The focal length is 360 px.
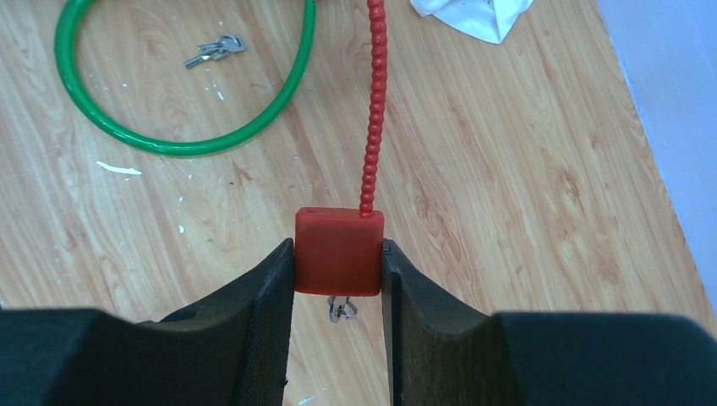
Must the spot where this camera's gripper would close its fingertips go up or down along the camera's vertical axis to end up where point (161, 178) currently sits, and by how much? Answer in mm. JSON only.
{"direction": "up", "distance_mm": 38}

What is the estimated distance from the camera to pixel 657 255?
0.467m

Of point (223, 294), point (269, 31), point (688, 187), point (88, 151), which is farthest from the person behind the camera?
point (688, 187)

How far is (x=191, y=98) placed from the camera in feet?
1.072

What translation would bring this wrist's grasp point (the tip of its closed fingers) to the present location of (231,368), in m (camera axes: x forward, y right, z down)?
(-0.083, -0.017, 0.011)

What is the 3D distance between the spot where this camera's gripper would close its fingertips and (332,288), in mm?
19

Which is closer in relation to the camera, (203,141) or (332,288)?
(332,288)

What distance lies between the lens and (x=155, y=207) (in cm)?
31.1

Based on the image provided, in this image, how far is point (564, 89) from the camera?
17.62 inches

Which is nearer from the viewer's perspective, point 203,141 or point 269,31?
point 203,141

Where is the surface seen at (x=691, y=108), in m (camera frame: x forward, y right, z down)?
(0.428, 0.399, -0.109)

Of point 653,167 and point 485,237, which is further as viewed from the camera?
point 653,167

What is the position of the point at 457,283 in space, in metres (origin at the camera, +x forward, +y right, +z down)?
(0.385, 0.109, 0.088)

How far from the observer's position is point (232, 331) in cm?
6.7

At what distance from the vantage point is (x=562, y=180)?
43.5 centimetres

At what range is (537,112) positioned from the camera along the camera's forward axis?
0.433 meters

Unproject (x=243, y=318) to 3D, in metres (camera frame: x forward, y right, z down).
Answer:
(0.074, -0.023, 0.024)

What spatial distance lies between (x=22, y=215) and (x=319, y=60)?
0.284 meters

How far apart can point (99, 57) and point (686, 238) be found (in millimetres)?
707

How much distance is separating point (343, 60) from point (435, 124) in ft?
0.388

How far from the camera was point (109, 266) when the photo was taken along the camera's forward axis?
0.298 metres

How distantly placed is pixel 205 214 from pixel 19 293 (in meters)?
0.148

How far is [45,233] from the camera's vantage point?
0.288 m

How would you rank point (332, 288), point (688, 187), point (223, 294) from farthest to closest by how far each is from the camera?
point (688, 187) > point (332, 288) > point (223, 294)

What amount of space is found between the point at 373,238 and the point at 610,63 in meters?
0.511

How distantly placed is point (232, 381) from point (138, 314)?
0.289m

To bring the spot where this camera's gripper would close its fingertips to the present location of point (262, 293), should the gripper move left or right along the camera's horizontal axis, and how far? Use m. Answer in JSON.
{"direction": "left", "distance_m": 0.017}
